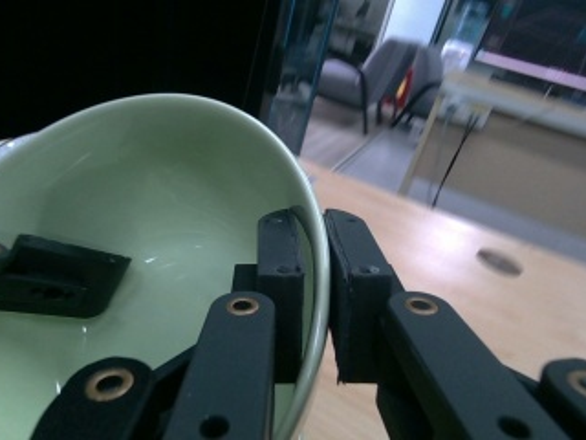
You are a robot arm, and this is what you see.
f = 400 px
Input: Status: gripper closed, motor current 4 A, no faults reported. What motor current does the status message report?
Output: 4 A
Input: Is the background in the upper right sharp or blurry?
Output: Somewhat blurry
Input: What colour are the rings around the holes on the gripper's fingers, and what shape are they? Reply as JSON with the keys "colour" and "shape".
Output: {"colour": "brass", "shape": "round"}
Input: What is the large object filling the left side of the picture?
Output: It is a pale green bowl.
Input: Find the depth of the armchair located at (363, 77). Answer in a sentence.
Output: From the viewpoint of this photo, the armchair located at (363, 77) is 328.9 cm away.
